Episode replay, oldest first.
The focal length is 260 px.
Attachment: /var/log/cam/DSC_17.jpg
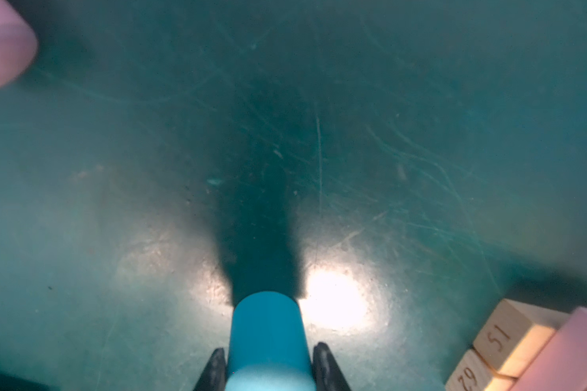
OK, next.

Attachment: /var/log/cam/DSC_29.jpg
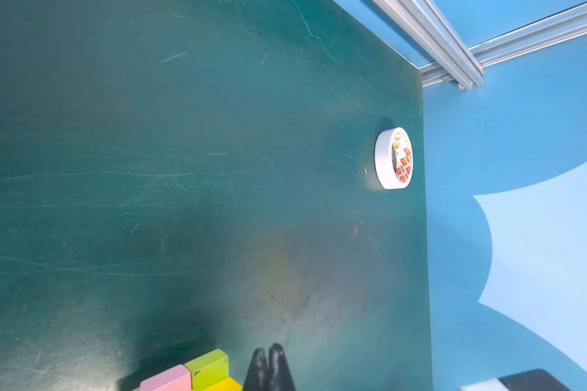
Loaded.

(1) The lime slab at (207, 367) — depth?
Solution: The depth is 19 cm.
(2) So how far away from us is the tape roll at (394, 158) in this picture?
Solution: Approximately 43 cm.
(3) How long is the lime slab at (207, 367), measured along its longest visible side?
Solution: Somewhere around 3 cm.
